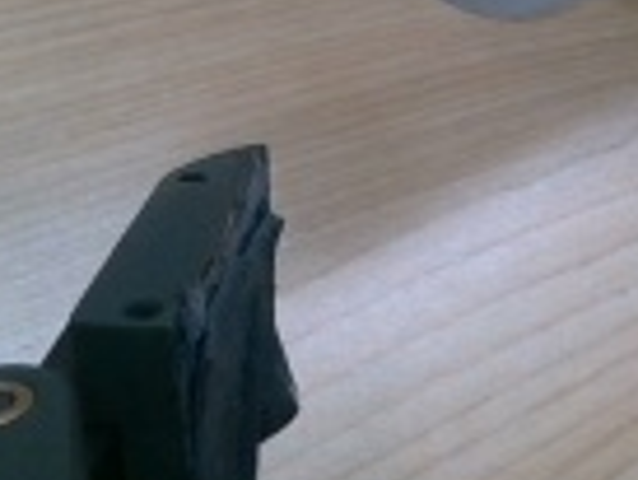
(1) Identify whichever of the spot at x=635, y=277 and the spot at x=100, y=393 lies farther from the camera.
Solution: The spot at x=635, y=277.
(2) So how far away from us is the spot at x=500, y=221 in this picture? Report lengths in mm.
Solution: 186mm.
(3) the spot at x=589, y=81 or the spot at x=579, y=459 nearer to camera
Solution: The spot at x=579, y=459.
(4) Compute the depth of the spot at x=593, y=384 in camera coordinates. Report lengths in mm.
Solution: 178mm.
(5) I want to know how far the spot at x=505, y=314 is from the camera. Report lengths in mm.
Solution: 179mm.
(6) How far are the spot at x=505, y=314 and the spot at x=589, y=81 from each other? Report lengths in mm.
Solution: 57mm.
